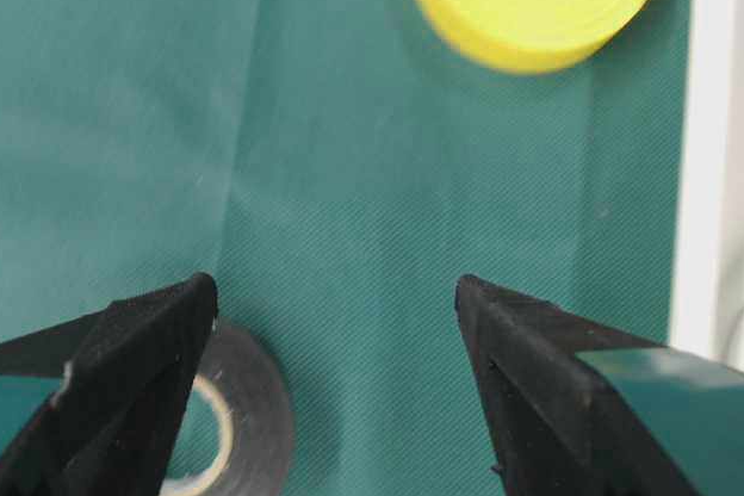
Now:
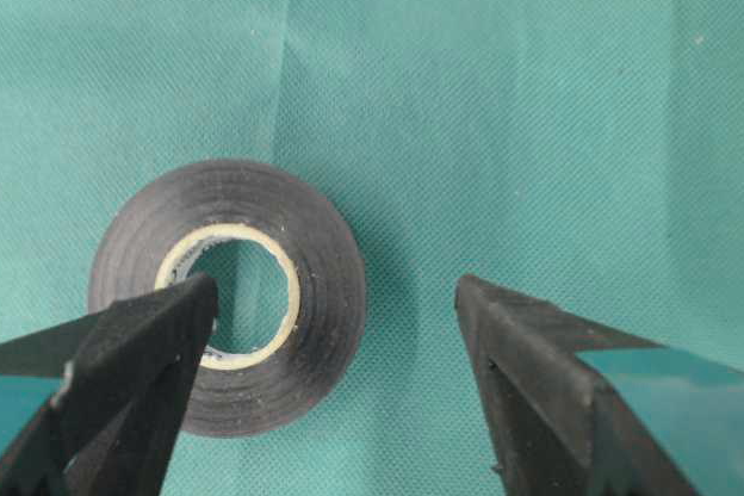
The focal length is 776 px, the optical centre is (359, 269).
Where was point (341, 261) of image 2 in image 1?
[272, 408]
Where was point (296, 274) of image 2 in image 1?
[230, 417]
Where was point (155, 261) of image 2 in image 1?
hidden
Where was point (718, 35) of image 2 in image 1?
[618, 209]
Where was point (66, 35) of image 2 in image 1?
[19, 170]
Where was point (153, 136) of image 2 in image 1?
[98, 272]
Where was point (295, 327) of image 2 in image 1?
[225, 470]
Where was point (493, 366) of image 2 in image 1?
on the gripper
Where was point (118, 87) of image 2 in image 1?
[67, 224]
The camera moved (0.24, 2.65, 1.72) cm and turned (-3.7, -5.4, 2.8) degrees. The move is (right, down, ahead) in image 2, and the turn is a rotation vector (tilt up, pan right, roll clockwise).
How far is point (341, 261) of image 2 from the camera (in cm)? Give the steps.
Same point in image 1: (272, 408)
Lens distortion: small
Without the rotation = (272, 408) rotated by (3.7, 5.4, -2.8) degrees = (352, 358)
Disparity in y = 358 - 261 = 97 px
Pixels from centre = 358 - 269 = 89 px
Depth = (focal length × move down - pixels from centre × move ahead) / disparity = (776 × 2.65 - 89 × 1.72) / 97 = (2056.4 - 153.08) / 97 = 1903.32 / 97 = 19.6 cm
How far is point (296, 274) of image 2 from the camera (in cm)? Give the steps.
Same point in image 1: (230, 417)
Lens distortion: small
Without the rotation = (230, 417) rotated by (3.7, 5.4, -2.8) degrees = (311, 369)
Disparity in y = 369 - 274 = 95 px
Pixels from centre = 369 - 269 = 100 px
Depth = (focal length × move down - pixels from centre × move ahead) / disparity = (776 × 2.65 - 100 × 1.72) / 95 = (2056.4 - 172) / 95 = 1884.4 / 95 = 19.8 cm
